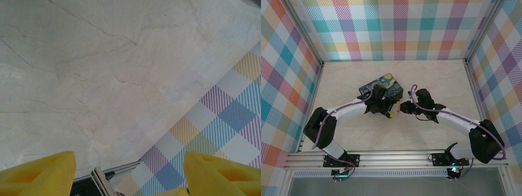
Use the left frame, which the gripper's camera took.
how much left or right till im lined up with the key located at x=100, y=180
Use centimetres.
left by 7.2 centimetres

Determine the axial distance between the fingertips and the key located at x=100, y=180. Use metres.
around 0.209 metres

